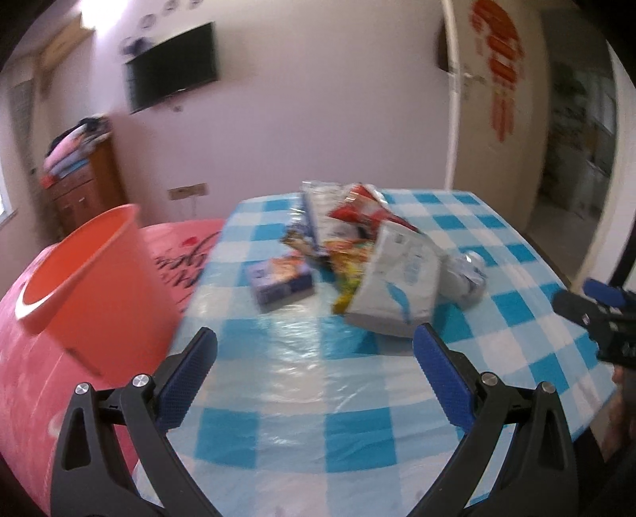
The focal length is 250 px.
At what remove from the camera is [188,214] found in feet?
5.558

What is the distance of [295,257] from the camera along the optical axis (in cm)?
31.9

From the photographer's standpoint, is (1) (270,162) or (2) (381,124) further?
(1) (270,162)

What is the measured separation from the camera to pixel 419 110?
1197 millimetres

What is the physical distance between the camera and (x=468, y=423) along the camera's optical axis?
0.054 metres

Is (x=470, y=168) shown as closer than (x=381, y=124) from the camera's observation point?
Yes

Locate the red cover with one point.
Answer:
(32, 378)

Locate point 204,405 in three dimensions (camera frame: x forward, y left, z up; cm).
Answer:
(18.5, 10.5, -14.0)

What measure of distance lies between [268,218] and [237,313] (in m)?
0.243

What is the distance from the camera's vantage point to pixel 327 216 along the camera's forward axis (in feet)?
1.099

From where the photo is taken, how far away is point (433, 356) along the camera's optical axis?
0.295 ft

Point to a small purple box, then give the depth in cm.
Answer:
(280, 280), 28.7 cm

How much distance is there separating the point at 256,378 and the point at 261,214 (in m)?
0.350

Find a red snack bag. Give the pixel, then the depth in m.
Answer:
(362,207), 0.318 m

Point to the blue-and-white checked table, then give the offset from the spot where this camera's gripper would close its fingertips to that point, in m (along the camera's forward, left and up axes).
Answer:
(358, 430), offset (0.035, -0.037, -0.108)

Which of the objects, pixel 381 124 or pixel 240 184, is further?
pixel 240 184

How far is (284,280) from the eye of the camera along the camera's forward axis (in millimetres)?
287

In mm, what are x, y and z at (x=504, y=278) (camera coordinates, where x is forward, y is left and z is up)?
(284, -286, -29)

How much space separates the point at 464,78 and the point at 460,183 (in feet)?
1.841

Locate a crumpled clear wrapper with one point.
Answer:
(467, 278)

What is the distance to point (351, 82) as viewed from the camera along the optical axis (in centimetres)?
113.1

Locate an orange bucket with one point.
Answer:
(92, 278)

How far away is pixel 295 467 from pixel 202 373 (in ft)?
0.430
